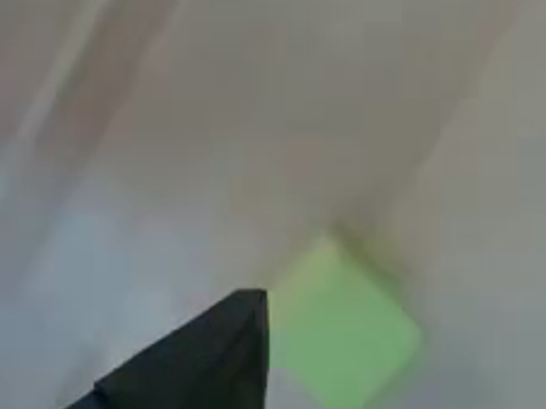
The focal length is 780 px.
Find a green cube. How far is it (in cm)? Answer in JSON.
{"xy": [345, 330], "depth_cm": 21.8}
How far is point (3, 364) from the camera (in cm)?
20.6
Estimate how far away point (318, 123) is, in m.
0.207
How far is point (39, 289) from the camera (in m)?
0.204
